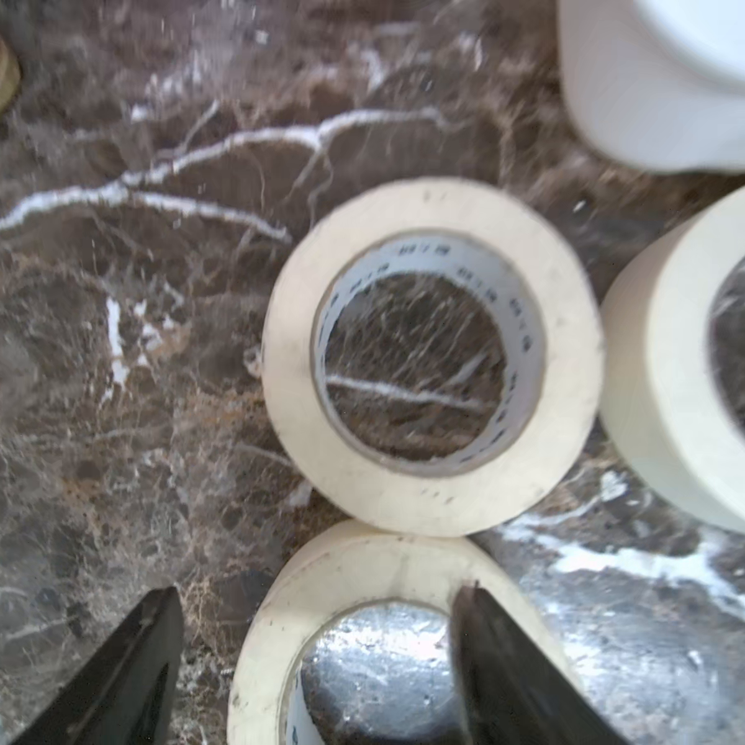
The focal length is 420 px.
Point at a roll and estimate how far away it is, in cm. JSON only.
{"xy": [451, 228], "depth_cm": 14.6}
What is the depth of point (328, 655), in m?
0.17
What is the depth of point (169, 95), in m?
0.21
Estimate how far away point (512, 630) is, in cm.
7.8
